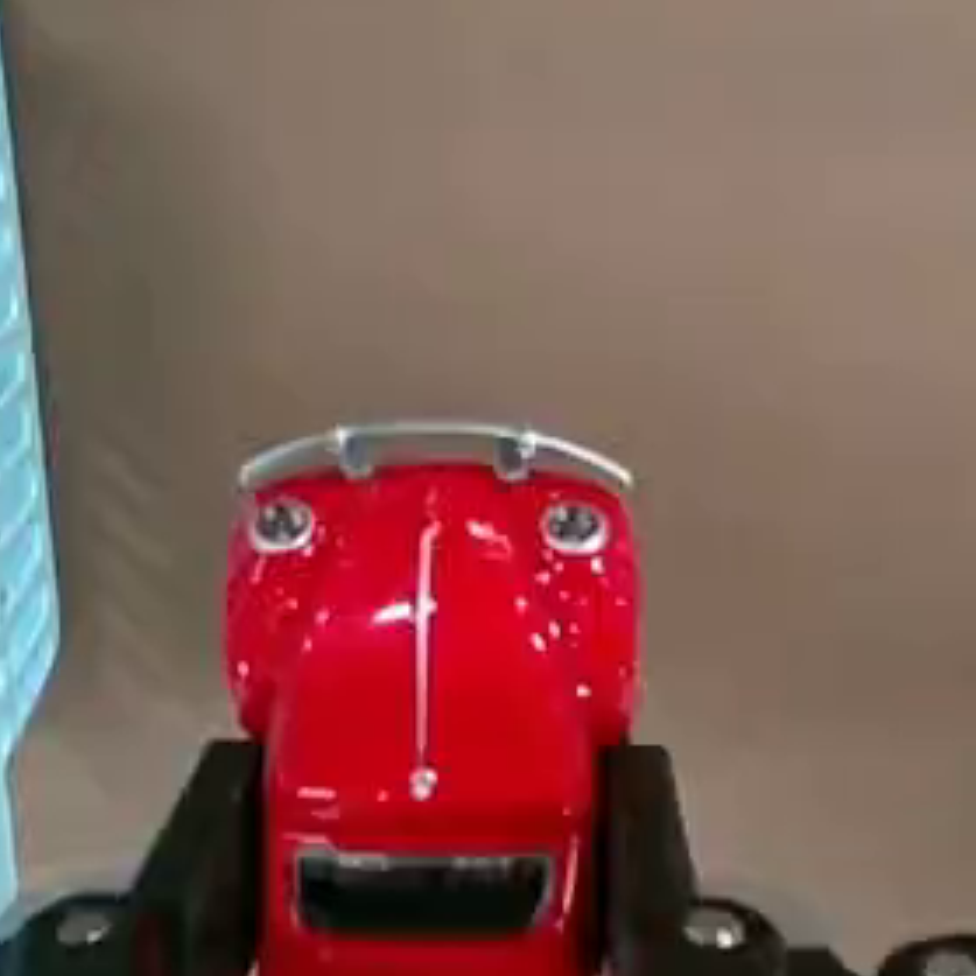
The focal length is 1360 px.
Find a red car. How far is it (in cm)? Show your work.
Position in the image: (432, 589)
Opposite edges: (264, 808), (592, 808)
Apparent span = 592 - 264 = 328 px
Real span ≈ 3.1 cm
Distance = focal length × real span / apparent span = 1360 × 3.1 / 328 = 12.9 cm
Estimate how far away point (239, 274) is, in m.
0.441
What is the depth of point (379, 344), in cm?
44.8
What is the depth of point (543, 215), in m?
0.441
